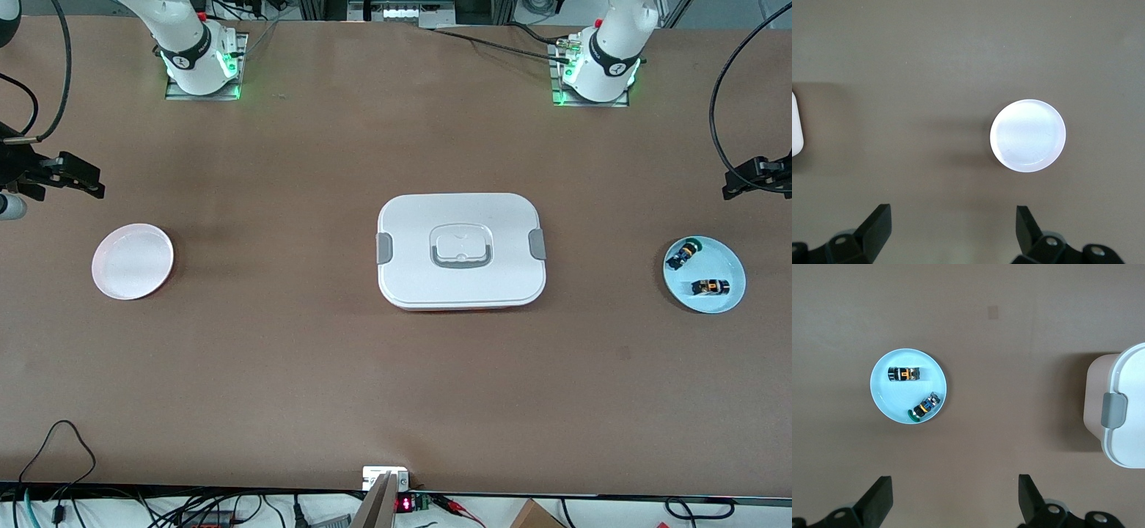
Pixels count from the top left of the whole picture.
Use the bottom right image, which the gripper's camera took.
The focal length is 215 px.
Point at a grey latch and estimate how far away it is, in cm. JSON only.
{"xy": [1114, 411], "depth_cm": 38.0}
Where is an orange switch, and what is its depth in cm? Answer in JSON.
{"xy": [904, 374], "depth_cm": 48.9}
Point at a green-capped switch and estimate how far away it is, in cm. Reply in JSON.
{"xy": [924, 408], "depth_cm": 50.5}
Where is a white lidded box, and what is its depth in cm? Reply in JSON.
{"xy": [1129, 445], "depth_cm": 39.0}
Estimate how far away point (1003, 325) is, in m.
0.50
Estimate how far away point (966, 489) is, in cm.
58.7
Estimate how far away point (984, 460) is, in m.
0.57
